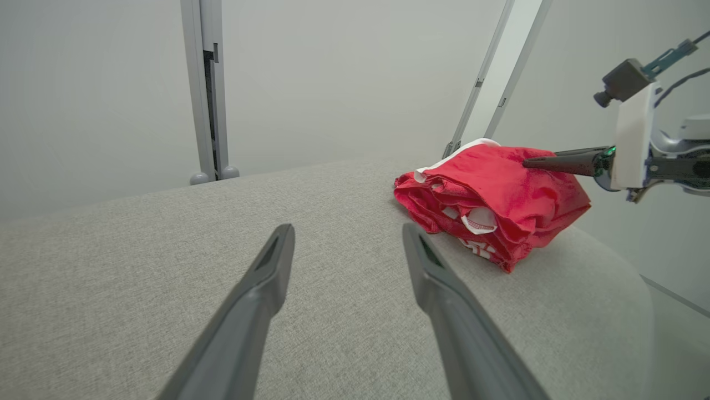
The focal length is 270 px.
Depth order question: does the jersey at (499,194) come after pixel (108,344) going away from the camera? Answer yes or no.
yes
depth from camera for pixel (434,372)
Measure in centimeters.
19.1 centimeters
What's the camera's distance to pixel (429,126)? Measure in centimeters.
107.7 centimeters
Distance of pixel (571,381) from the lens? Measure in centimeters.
21.3 centimeters
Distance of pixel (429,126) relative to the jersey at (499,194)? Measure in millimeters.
861 millimeters
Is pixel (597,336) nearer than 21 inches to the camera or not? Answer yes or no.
yes
